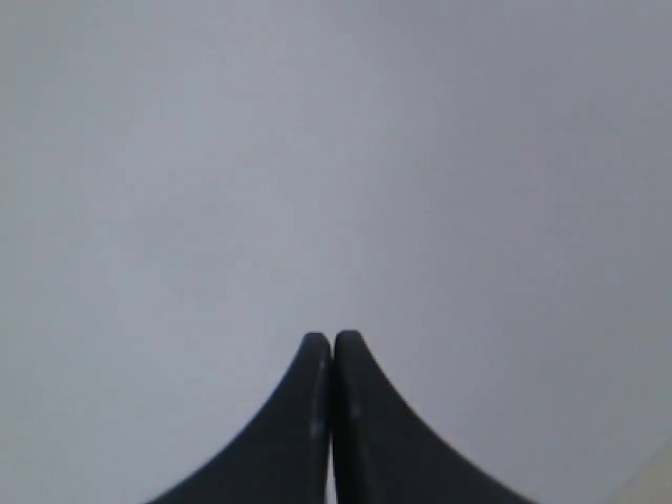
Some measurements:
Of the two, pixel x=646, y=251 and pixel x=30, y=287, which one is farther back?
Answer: Pixel x=646, y=251.
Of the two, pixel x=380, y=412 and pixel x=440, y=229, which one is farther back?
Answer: Pixel x=440, y=229.
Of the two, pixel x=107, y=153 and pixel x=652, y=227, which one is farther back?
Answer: Pixel x=652, y=227.
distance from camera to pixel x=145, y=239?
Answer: Approximately 47.9 cm.
